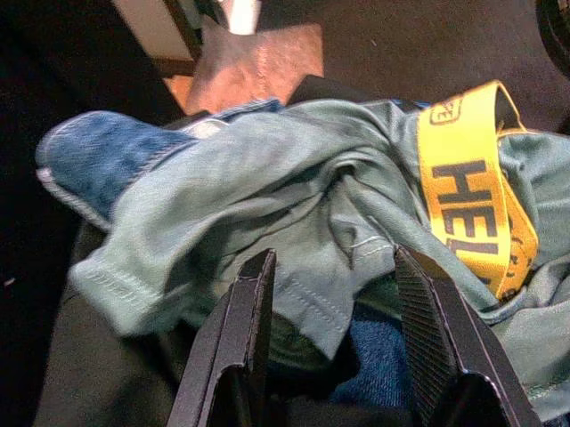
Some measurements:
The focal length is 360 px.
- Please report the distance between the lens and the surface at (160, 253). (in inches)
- 4.8 in.
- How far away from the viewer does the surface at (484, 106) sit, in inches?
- 5.9 in.
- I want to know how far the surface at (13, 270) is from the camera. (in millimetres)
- 187 mm.
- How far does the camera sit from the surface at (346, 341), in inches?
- 5.7 in.
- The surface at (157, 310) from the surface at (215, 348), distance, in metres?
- 0.062 m.
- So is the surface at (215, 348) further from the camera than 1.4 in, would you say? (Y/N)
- Y.
